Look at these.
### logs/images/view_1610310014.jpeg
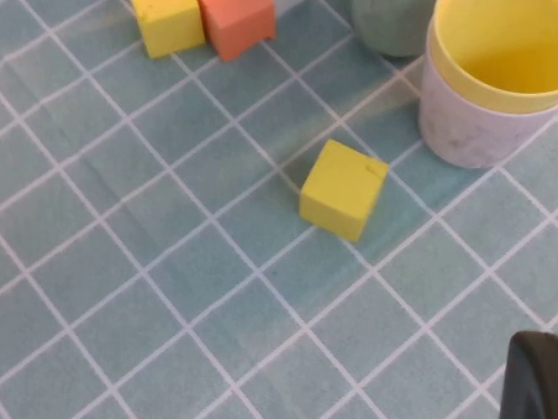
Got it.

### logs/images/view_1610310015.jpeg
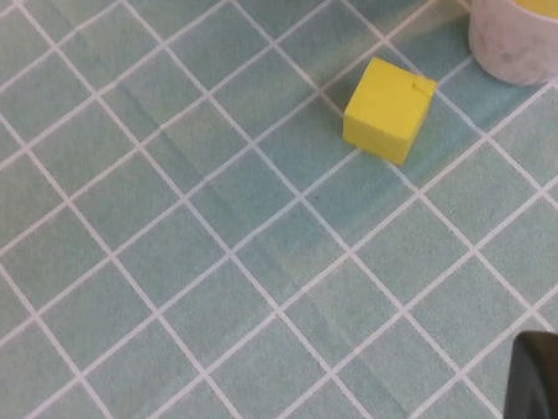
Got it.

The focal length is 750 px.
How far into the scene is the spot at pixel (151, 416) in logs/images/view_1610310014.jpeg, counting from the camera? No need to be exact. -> 0.37 m.
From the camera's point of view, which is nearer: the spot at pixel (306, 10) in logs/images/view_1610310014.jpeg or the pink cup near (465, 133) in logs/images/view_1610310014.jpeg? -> Pretty sure it's the pink cup near (465, 133) in logs/images/view_1610310014.jpeg.
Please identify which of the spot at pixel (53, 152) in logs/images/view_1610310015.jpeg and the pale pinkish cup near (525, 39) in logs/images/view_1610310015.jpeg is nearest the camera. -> The pale pinkish cup near (525, 39) in logs/images/view_1610310015.jpeg is closest.
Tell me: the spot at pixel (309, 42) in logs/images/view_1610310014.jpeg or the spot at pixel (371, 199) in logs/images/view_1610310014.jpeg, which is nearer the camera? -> The nearer one is the spot at pixel (371, 199) in logs/images/view_1610310014.jpeg.
